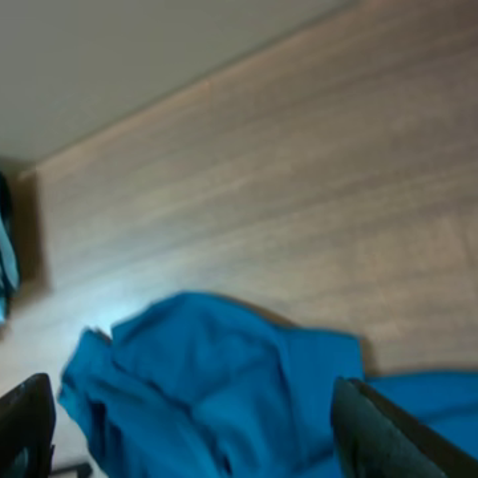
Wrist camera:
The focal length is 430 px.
Question: What's the range from the camera to the blue fabric at column 195, row 397? I need it in millimeters. Leave out the unit.
Answer: 469

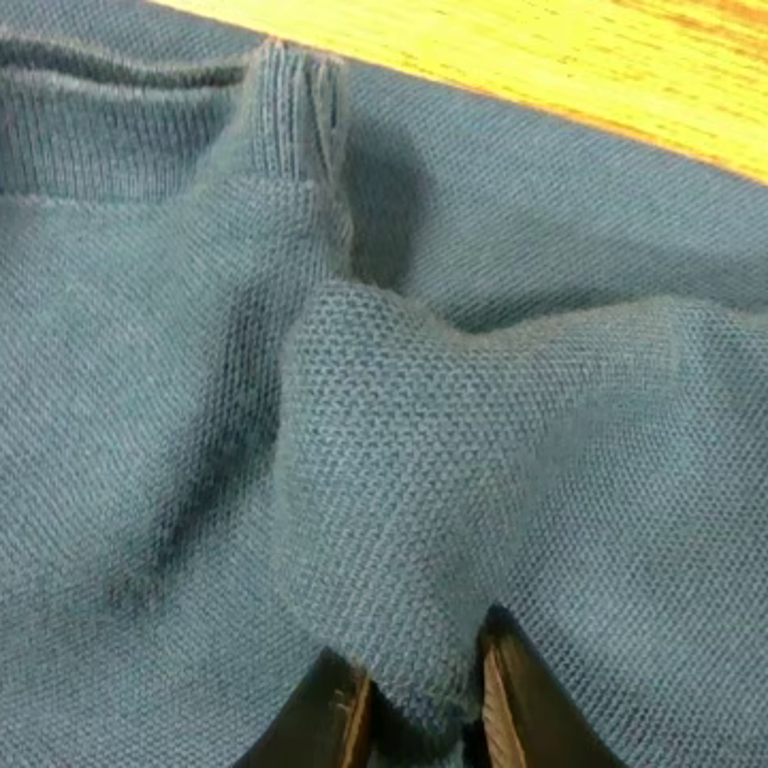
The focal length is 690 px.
Question: What's the range from the camera to the blue fabric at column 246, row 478? I need it in millimeters. Leave out the unit.
Answer: 115

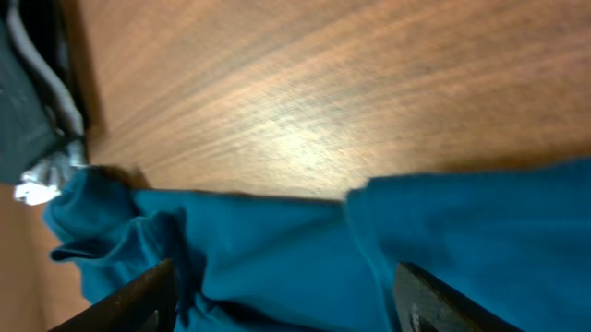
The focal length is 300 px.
Question: What's the range from the camera to the blue fabric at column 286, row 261? I need it in millimeters. Leave out the unit.
Answer: 180

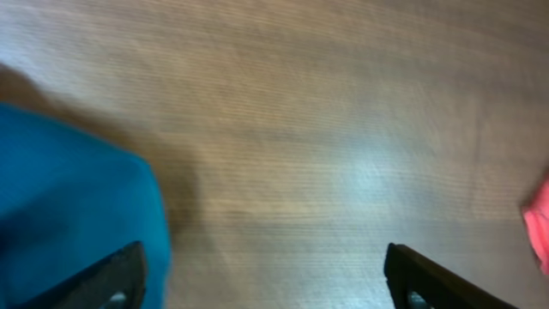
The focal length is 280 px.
Question: What's the range from the camera to the blue fabric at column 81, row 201? I need it in millimeters. Leave out the unit.
Answer: 143

